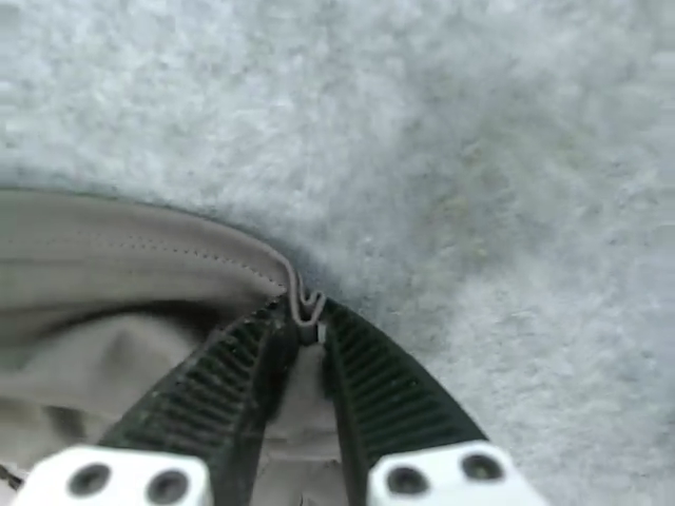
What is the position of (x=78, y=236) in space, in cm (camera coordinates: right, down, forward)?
(-6.4, -0.3, 12.2)

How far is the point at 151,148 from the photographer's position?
0.360ft

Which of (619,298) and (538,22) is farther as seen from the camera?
(619,298)

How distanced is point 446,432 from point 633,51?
0.079 m

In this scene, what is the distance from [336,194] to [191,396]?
5.5 cm

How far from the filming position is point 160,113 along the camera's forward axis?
104mm

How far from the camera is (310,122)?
10.3cm

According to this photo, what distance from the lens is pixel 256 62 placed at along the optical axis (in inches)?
3.76

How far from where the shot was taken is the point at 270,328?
11.6 cm

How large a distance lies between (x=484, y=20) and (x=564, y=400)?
13.4 cm

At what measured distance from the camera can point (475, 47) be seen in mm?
92

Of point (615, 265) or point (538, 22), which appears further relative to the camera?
point (615, 265)

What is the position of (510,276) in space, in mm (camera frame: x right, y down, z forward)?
(49, 8, 130)

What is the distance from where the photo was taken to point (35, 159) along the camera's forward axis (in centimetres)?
11.3

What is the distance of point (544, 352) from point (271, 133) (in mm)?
108

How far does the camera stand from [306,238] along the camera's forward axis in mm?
124
